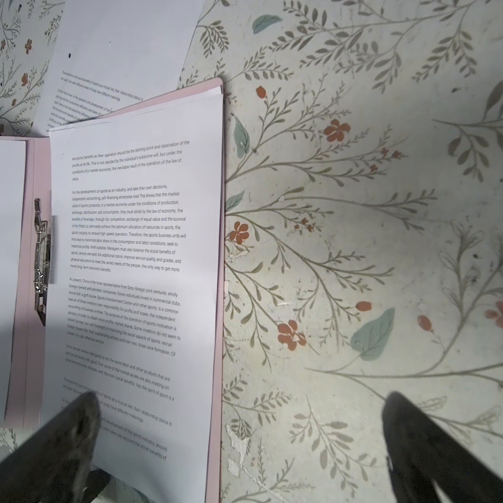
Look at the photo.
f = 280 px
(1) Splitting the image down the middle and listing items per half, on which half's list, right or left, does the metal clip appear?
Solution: Left.
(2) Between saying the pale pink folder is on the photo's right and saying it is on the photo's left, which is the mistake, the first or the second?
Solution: The first.
